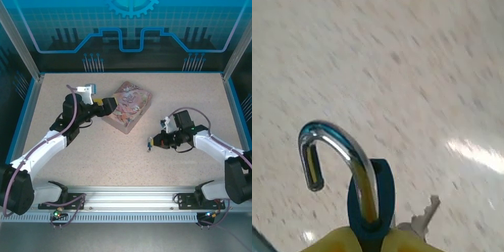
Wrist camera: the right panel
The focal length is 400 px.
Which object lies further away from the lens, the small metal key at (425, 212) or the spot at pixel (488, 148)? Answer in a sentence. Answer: Given the small metal key at (425, 212) and the spot at pixel (488, 148), the farther one from the lens is the small metal key at (425, 212).
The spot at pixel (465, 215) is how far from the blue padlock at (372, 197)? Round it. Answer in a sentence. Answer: A string stretched from the blue padlock at (372, 197) to the spot at pixel (465, 215) would measure 11 centimetres.
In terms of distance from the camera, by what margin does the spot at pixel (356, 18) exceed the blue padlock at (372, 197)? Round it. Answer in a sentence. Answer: With the blue padlock at (372, 197) set to zero depth, the spot at pixel (356, 18) sits at 12 centimetres.
